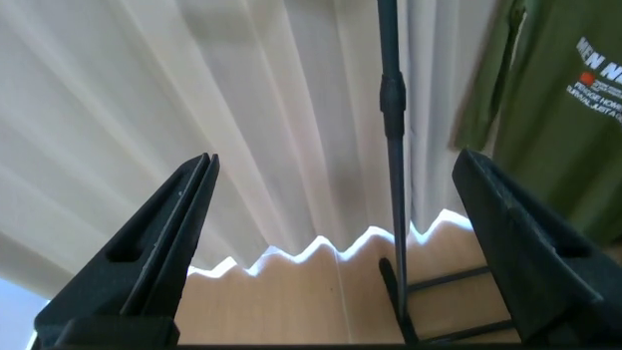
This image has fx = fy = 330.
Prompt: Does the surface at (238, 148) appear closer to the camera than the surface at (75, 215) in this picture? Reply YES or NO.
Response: YES

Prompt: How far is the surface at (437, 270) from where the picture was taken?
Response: Approximately 1070 mm.

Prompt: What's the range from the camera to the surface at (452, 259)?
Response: Depth: 1078 mm.

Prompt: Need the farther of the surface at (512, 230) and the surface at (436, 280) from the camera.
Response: The surface at (436, 280).

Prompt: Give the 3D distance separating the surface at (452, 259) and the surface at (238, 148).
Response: It's about 792 mm.

